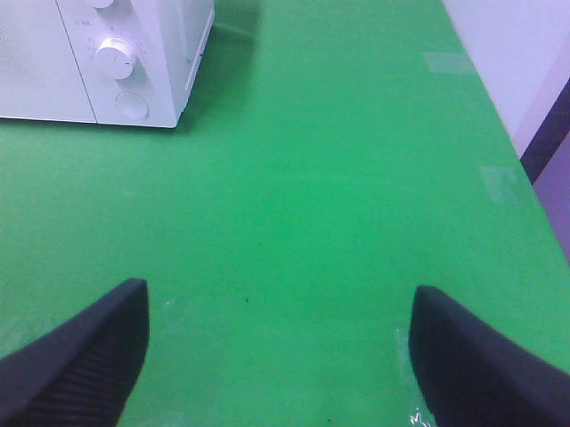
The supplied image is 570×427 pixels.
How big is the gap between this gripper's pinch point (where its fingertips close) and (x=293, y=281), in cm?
29.6

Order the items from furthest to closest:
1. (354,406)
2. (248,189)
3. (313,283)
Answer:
(248,189) → (313,283) → (354,406)

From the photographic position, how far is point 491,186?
501 millimetres

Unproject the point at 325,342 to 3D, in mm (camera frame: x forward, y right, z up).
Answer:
(376, 33, -122)

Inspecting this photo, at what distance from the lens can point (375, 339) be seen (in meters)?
0.380

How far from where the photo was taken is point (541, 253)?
44.5 centimetres

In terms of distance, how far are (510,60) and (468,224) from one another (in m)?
0.246

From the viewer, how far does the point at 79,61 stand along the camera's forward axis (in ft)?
1.488

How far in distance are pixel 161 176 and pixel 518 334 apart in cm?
37.9

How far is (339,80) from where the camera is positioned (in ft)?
2.031

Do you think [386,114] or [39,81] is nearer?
[39,81]

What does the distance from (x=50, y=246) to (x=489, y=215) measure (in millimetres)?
441

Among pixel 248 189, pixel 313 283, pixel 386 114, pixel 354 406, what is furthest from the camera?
pixel 386 114

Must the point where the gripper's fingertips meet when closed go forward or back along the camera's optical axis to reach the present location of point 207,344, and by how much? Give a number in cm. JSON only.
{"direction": "forward", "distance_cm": 25.0}

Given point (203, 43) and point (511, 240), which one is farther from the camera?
point (203, 43)

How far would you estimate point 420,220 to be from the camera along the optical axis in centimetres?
46.6

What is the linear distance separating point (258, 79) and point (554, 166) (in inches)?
35.70

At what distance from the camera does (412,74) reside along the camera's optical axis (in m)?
0.634

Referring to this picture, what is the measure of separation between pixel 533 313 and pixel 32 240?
18.44 inches

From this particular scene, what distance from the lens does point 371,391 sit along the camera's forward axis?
35.2 cm

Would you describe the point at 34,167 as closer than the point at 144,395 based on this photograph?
No

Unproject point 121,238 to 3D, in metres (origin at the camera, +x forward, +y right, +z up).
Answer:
(0.434, -0.159, -0.040)

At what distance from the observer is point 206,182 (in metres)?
0.486

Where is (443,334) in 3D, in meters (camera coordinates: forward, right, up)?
(0.100, 0.035, -0.031)

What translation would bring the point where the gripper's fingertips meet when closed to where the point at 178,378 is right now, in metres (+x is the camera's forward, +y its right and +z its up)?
(0.233, -0.085, -0.111)

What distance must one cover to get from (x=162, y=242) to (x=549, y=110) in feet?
1.527

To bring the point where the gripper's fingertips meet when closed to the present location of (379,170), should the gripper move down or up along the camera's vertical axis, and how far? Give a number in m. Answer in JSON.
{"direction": "up", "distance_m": 0.062}
